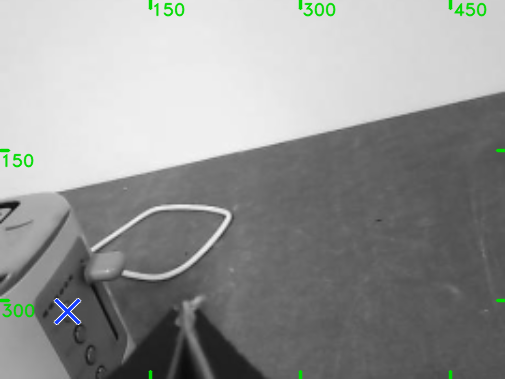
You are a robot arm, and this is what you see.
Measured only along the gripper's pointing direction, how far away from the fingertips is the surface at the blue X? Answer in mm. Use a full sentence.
Along the tool axis, the surface at the blue X sits beyond the tool tip by 181 mm.

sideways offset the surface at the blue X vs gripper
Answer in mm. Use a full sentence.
The arm's lateral step to align the jaws with the surface at the blue X is 86 mm left.

